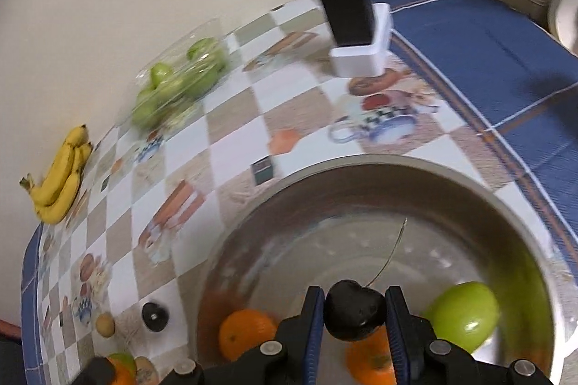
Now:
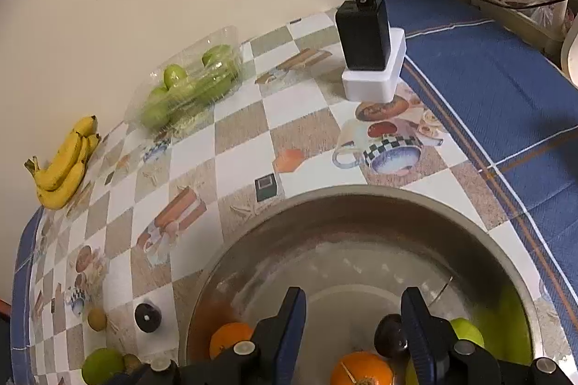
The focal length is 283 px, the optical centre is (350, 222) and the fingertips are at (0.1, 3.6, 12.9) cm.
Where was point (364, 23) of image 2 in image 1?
out of view
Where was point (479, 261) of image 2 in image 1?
[487, 223]
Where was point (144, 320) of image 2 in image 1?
[152, 319]
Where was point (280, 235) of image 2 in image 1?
[281, 216]
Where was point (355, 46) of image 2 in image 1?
[340, 22]
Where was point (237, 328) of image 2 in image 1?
[247, 315]
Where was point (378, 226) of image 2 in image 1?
[381, 196]
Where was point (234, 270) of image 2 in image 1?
[238, 257]
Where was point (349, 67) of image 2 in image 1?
[336, 43]
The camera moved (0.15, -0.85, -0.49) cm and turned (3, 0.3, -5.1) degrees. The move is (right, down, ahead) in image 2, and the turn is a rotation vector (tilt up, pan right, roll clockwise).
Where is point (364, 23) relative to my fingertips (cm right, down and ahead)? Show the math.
Same point in image 1: out of view, so can't triangulate
Depth by eye ≈ 19.8 cm
Right of the camera ≈ 1.2 cm
Down from the camera ≈ -17.0 cm
From the fingertips = (right, down, depth) − fingertips = (1.2, -17.0, 19.8) − (0.1, 3.6, 12.9) = (1.1, -20.6, 6.9) cm
Between the fingers? no
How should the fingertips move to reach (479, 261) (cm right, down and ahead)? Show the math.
Same point in image 1: (487, 223)
Lens distortion: too large to triangulate
Depth by eye ≈ 16.4 cm
Right of the camera ≈ 8.1 cm
Down from the camera ≈ 2.4 cm
From the fingertips = (right, down, depth) − fingertips = (8.1, 2.4, 16.4) − (0.1, 3.6, 12.9) = (8.0, -1.2, 3.5) cm
Between the fingers? no
